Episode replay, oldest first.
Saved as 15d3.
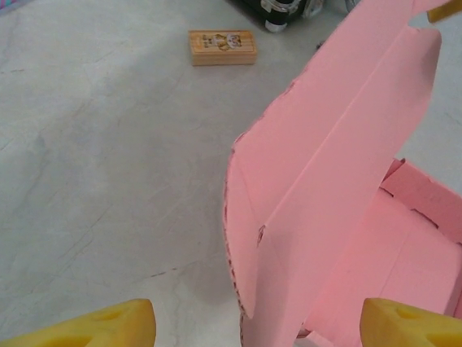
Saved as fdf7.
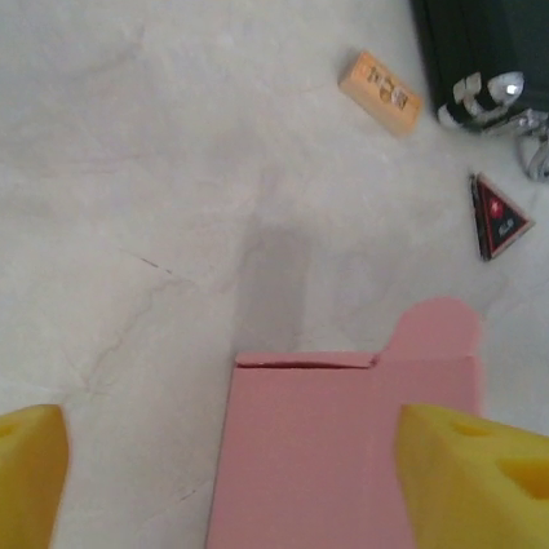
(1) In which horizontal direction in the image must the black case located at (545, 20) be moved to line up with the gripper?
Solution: left
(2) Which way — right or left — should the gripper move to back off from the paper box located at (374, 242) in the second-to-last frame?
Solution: left
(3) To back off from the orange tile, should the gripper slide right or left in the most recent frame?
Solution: left
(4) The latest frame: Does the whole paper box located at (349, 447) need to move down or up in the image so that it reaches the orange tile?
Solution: up
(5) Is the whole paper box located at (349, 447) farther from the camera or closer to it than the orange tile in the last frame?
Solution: closer
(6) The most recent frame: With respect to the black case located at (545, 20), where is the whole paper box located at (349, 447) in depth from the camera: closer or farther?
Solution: closer
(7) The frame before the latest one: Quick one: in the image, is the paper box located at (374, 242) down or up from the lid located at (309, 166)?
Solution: down
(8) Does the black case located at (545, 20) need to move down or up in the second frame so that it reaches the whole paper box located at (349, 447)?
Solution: down
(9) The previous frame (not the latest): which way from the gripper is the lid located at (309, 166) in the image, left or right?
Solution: right
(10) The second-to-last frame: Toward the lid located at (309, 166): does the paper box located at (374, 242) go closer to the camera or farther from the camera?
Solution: closer
